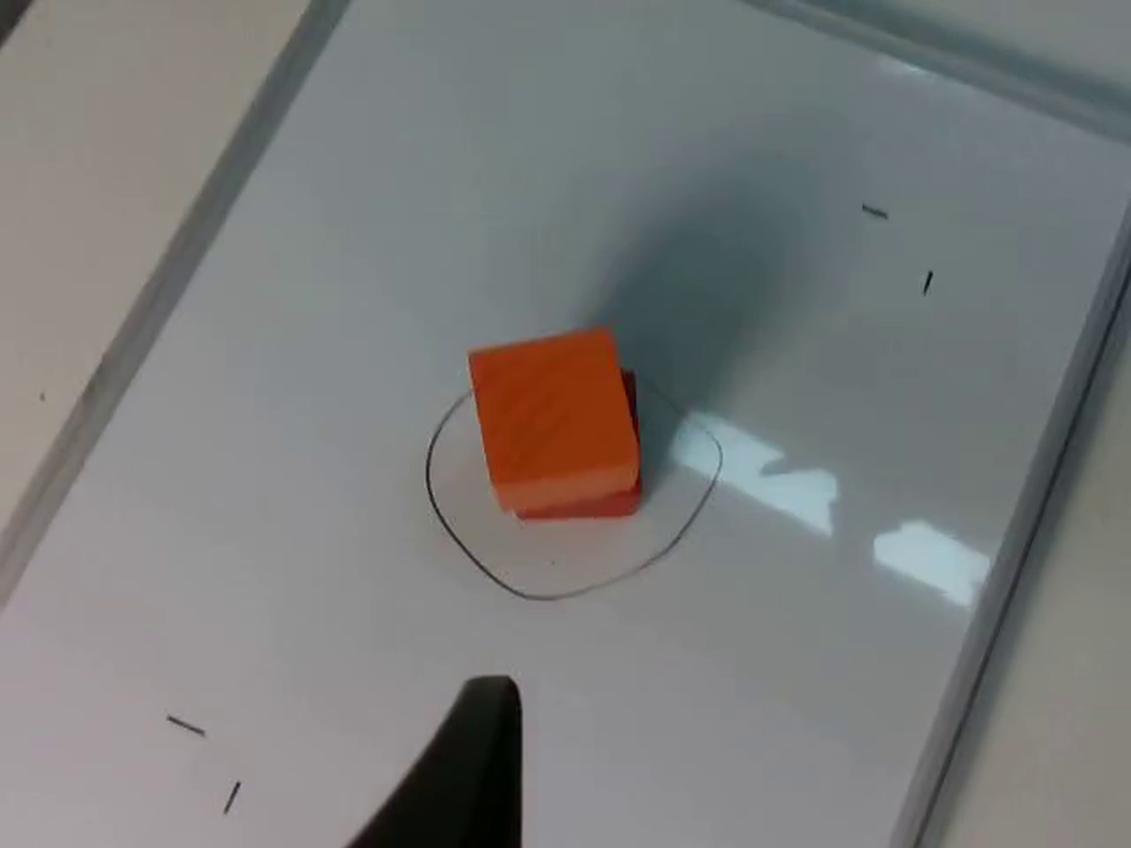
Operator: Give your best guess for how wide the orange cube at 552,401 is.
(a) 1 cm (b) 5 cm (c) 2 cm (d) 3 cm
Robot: (b) 5 cm
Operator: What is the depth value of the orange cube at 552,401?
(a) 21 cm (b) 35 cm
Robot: (b) 35 cm
